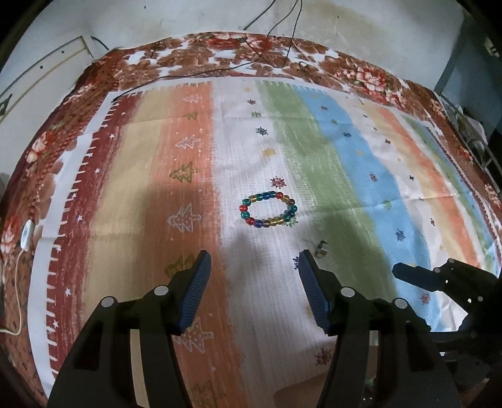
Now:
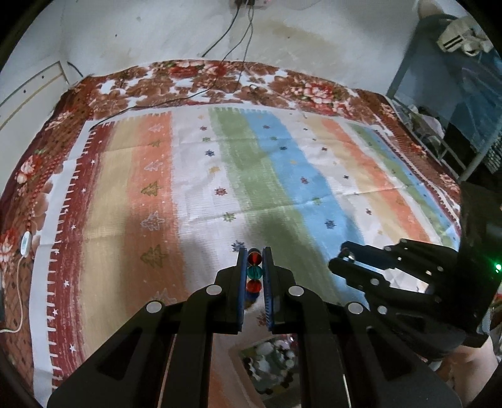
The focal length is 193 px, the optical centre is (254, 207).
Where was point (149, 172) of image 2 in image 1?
[182, 149]
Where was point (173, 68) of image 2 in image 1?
[211, 40]
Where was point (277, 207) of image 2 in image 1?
[347, 209]
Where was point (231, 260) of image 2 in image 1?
[292, 282]
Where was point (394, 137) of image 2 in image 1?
[444, 137]
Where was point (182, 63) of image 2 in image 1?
[221, 35]
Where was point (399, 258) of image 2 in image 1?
moved
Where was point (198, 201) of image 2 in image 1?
[248, 192]
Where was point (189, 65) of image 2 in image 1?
[230, 37]
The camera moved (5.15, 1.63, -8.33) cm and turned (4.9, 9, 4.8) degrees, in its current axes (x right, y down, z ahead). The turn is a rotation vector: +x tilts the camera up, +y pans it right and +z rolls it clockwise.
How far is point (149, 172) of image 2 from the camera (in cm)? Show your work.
Same point in image 1: (182, 149)
Lens distortion: too large to triangulate
Depth ~ 34.8 cm
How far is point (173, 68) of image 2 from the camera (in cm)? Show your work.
Same point in image 1: (211, 40)
Lens distortion: too large to triangulate
Depth ~ 66.3 cm
